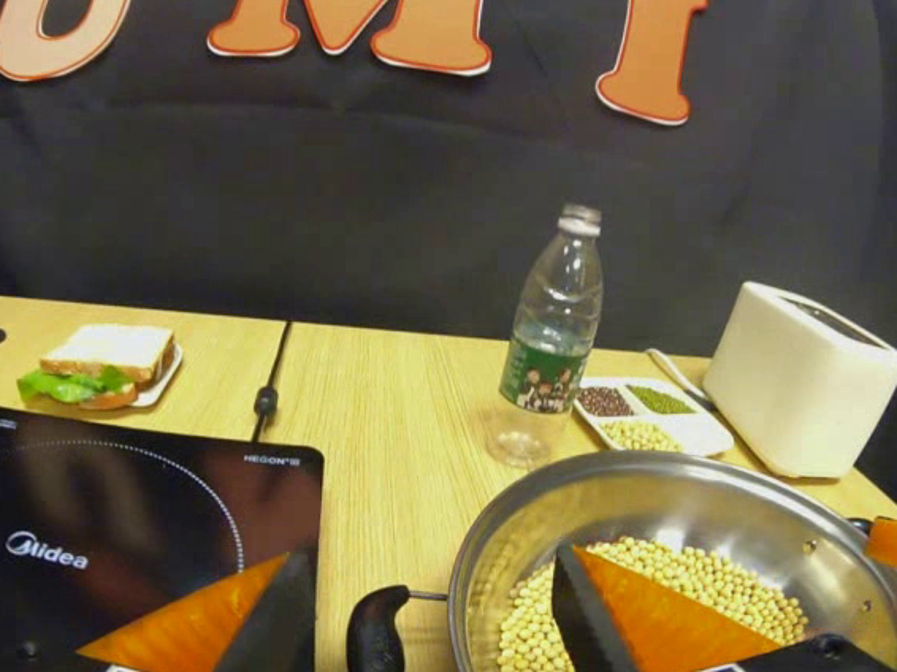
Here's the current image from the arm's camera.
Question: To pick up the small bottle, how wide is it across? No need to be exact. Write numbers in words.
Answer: sixty millimetres

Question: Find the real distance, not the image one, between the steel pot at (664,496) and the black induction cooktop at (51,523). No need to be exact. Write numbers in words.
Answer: three hundred sixty-five millimetres

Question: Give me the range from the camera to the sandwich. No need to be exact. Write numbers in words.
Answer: three hundred seventy-five millimetres

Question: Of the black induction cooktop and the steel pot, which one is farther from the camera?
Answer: the steel pot

